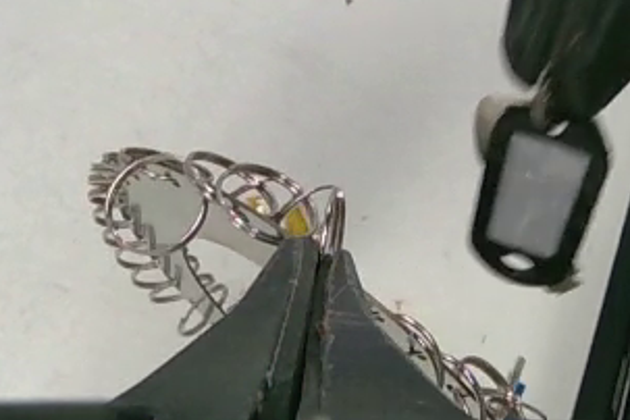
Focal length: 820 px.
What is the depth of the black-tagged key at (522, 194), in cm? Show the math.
Physical size ≈ 2.0 cm
Edges: (484, 185), (591, 212)
Size in the image = √((591 − 484)² + (212 − 185)²) = 110 px
Distance = focal length × physical size ÷ size in the image = 820 × 2.0 ÷ 110 = 14.9 cm
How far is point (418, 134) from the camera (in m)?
0.548
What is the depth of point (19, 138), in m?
0.516
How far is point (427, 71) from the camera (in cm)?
58.6
